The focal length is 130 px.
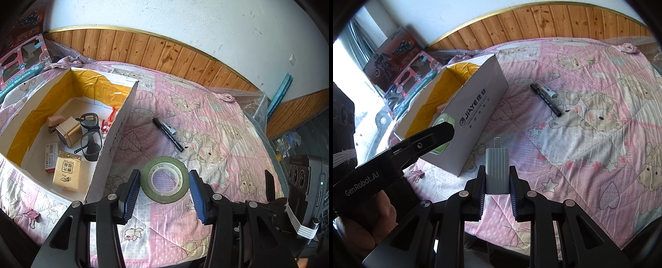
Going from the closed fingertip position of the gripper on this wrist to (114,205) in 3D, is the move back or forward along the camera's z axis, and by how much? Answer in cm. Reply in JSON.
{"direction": "back", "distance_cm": 6.0}

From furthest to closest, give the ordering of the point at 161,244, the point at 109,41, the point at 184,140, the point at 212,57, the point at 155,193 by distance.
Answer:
1. the point at 212,57
2. the point at 109,41
3. the point at 184,140
4. the point at 161,244
5. the point at 155,193

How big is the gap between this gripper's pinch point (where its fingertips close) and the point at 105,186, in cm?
15.1

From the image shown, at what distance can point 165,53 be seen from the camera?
1.917 ft

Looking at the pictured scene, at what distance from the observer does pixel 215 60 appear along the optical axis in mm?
613

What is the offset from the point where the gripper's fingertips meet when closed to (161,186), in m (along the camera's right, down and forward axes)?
(-0.006, 0.072, 0.143)

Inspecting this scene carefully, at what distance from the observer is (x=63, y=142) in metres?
0.232

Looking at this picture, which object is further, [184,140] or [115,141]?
[184,140]

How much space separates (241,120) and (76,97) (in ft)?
2.857

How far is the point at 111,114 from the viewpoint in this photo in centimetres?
34.6

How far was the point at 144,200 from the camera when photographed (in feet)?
0.785

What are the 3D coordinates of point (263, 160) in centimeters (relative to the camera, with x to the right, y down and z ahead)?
(53.4, 11.1, 52.1)

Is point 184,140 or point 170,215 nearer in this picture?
point 170,215

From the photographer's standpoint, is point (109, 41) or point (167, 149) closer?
point (167, 149)

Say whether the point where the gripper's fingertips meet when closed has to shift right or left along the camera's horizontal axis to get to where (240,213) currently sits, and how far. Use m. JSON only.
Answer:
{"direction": "right", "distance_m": 0.050}

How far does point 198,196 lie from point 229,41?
84.0cm

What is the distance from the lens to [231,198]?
12.31 inches

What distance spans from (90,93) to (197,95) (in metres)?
0.542

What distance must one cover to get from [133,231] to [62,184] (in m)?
0.159

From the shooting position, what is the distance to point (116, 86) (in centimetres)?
31.2

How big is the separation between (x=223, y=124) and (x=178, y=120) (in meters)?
0.266

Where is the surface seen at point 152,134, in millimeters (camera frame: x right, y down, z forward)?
(-34, -17, 365)

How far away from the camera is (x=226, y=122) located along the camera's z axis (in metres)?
0.596

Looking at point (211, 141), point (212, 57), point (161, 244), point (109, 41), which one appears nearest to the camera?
point (161, 244)

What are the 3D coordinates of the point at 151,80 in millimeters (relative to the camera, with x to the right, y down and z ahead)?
(-66, -301, 590)

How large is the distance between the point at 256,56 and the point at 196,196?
98.5 cm

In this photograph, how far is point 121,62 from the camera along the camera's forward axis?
0.586 meters
